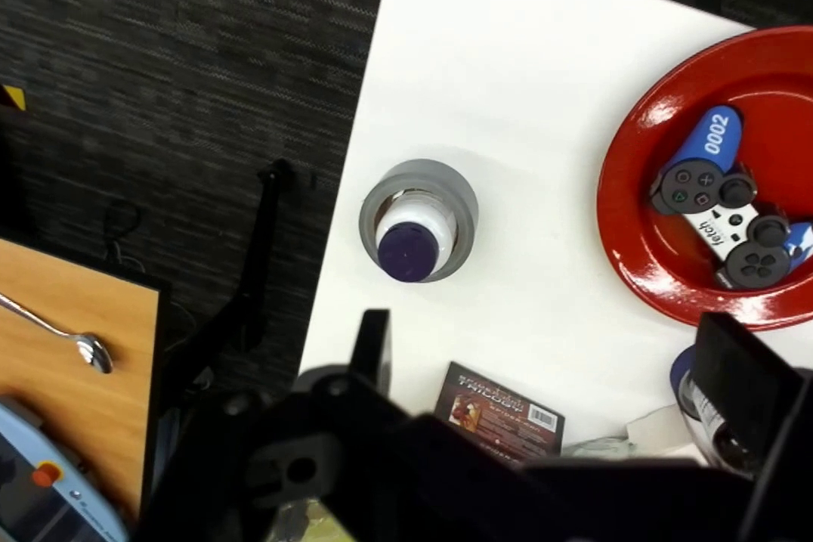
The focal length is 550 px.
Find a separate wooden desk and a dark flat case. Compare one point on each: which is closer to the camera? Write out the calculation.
Separate wooden desk: at (121, 323), depth ~ 69.2 cm
Dark flat case: at (498, 414), depth ~ 58.1 cm
Comparison: 58.1 < 69.2
Closer to the camera: dark flat case
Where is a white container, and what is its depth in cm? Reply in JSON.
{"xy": [421, 216], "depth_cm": 43.6}
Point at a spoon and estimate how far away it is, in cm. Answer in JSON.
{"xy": [94, 351], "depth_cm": 69.1}
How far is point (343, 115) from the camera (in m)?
1.26
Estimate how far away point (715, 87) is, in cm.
43.2
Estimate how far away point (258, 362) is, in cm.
159.7
